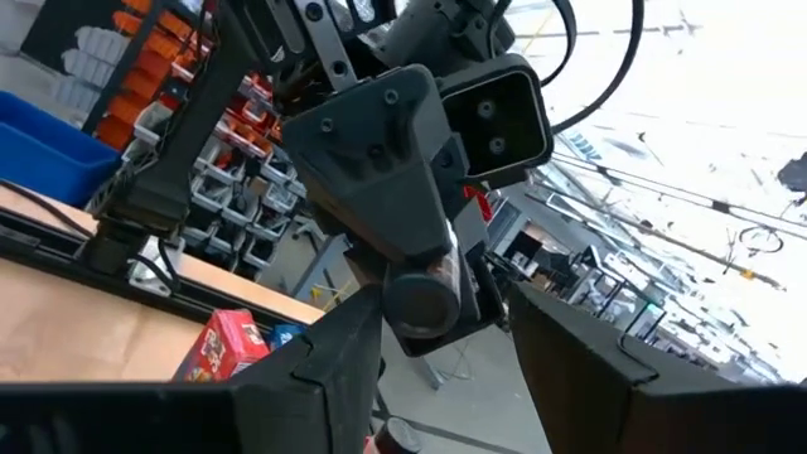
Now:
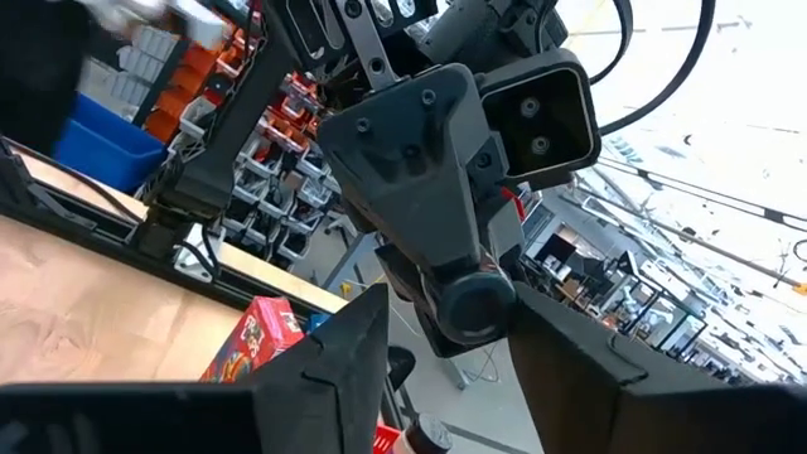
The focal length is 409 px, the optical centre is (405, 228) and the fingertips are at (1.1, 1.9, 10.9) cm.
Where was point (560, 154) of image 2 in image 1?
[516, 153]
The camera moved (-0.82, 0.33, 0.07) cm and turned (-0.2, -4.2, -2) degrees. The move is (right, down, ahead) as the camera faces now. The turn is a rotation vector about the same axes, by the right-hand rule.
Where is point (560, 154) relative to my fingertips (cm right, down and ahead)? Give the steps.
In image 1: (516, 153)
Lens distortion: small
Without the rotation = (516, 153) rotated by (0.2, 4.2, 2) degrees = (552, 154)
Disparity in x = 552 - 560 = -8 px, too small to triangulate
Estimated depth: about 18.0 cm
Right of the camera = (x - centre x) * depth / focal length = (560 - 405) * 18.0 / 409 = 6.8 cm
Down from the camera = (y - centre y) * depth / focal length = (154 - 228) * 18.0 / 409 = -3.3 cm
Offset = (right, down, depth) - fingertips = (6.8, -3.3, 18.0) - (1.1, 1.9, 10.9) = (5.7, -5.2, 7.1) cm
Between the fingers? no
